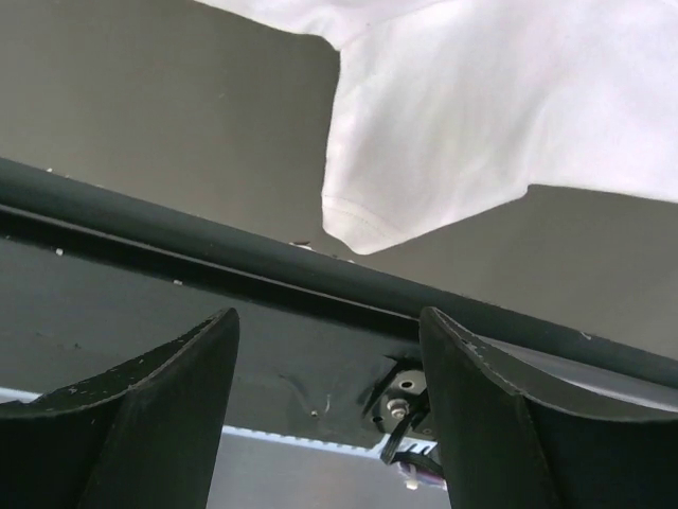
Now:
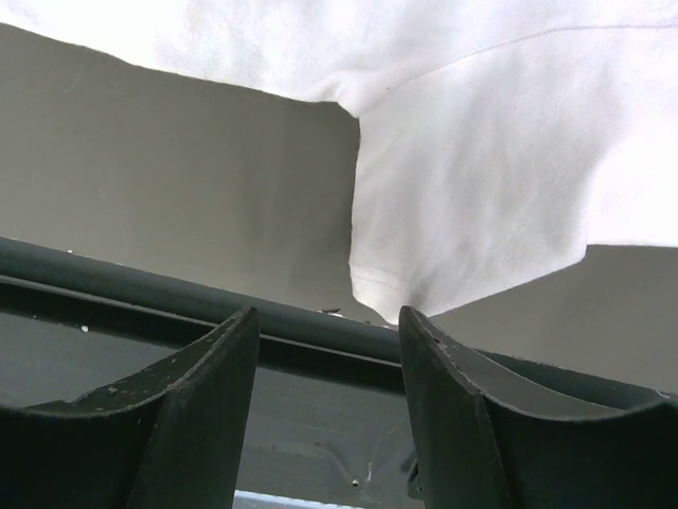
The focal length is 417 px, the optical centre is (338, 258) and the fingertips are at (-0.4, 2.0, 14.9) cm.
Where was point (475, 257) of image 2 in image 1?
[434, 190]
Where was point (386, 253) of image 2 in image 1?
[356, 186]
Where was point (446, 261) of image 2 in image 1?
[409, 194]
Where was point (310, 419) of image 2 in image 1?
[276, 351]
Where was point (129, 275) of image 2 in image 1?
[104, 203]
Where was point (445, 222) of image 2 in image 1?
[410, 156]
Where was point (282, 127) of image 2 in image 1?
[267, 57]
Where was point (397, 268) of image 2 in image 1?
[365, 200]
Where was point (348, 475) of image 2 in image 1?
[307, 406]
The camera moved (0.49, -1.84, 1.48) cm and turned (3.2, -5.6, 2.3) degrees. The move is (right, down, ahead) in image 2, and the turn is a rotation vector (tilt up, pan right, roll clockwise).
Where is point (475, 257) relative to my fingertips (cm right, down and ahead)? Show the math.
Same point in image 1: (434, 190)
Lens distortion: small
With the camera's turn undone = (434, 190) rotated by (-3.2, 5.6, -2.3) degrees = (475, 208)
Parallax in y = 208 - 257 = -49 px
Pixels from centre = 208 - 258 = -50 px
Depth = (focal length * move down - pixels from centre * move ahead) / parallax = (417 * (-1.84) - (-50) * 1.48) / (-49) = (-767.28 - (-74)) / (-49) = -693.28 / (-49) = 14.1 cm
Right of the camera = (x - centre x) * depth / focal length = (475 - 338) * 14.1 / 417 = 4.6 cm
Down from the camera = (y - centre y) * depth / focal length = (257 - 258) * 14.1 / 417 = 0.0 cm
Offset = (right, down, depth) - fingertips = (4.6, 0.0, 14.1) - (-0.4, 2.0, 14.9) = (5.0, -2.0, -0.8) cm
Between the fingers? no
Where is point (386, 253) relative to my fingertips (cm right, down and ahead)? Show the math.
Same point in image 1: (356, 186)
Lens distortion: small
With the camera's turn undone = (356, 186) rotated by (-3.2, 5.6, -2.3) degrees = (394, 208)
Parallax in y = 208 - 253 = -45 px
Pixels from centre = 208 - 258 = -50 px
Depth = (focal length * move down - pixels from centre * move ahead) / parallax = (417 * (-1.84) - (-50) * 1.48) / (-45) = (-767.28 - (-74)) / (-45) = -693.28 / (-45) = 15.4 cm
Right of the camera = (x - centre x) * depth / focal length = (386 - 338) * 15.4 / 417 = 1.8 cm
Down from the camera = (y - centre y) * depth / focal length = (253 - 258) * 15.4 / 417 = -0.2 cm
Offset = (right, down, depth) - fingertips = (1.8, -0.2, 15.4) - (-0.4, 2.0, 14.9) = (2.2, -2.2, 0.5) cm
Between the fingers? no
